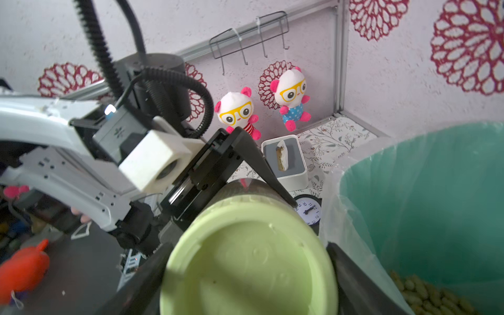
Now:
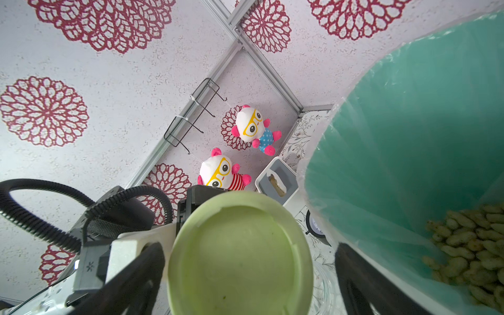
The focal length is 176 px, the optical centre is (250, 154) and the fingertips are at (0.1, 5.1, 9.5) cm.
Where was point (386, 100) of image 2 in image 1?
[455, 160]
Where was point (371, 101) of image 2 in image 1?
[442, 152]
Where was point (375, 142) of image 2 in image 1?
[412, 188]
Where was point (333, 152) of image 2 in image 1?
[376, 170]
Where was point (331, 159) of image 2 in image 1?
[371, 174]
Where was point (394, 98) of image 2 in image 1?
[463, 164]
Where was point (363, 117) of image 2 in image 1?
[423, 160]
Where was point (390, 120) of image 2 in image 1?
[440, 179]
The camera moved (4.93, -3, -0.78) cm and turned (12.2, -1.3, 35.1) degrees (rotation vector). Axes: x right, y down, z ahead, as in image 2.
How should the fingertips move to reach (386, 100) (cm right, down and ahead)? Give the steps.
Match in image 1: (455, 160)
Lens distortion: small
Without the rotation = (455, 160) rotated by (-12.2, 1.3, -35.1) degrees = (432, 77)
Shift in x = 432 - 386 = 46 px
Pixels from centre = 432 - 250 = 182 px
Depth = (focal length * move right - pixels from centre * move ahead) / shift = (176 * 4.93 - 182 * (-0.78)) / 46 = (867.68 - (-141.96)) / 46 = 1009.64 / 46 = 21.9 cm
Right of the camera ~ 16.9 cm
Down from the camera ~ -6.3 cm
From the fingertips = (right, down, depth) - fingertips = (16.9, -6.3, 21.9) - (0.1, 5.1, 9.5) = (16.8, -11.4, 12.4) cm
Between the fingers? no
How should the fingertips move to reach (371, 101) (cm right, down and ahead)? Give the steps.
Match in image 1: (442, 152)
Lens distortion: small
Without the rotation = (442, 152) rotated by (-12.2, 1.3, -35.1) degrees = (417, 78)
Shift in x = 417 - 371 = 46 px
Pixels from centre = 417 - 250 = 167 px
Depth = (focal length * move right - pixels from centre * move ahead) / shift = (176 * 4.93 - 167 * (-0.78)) / 46 = (867.68 - (-130.26)) / 46 = 997.94 / 46 = 21.7 cm
Right of the camera ~ 14.9 cm
Down from the camera ~ -6.1 cm
From the fingertips = (right, down, depth) - fingertips = (14.9, -6.1, 21.7) - (0.1, 5.1, 9.5) = (14.8, -11.2, 12.2) cm
Between the fingers? no
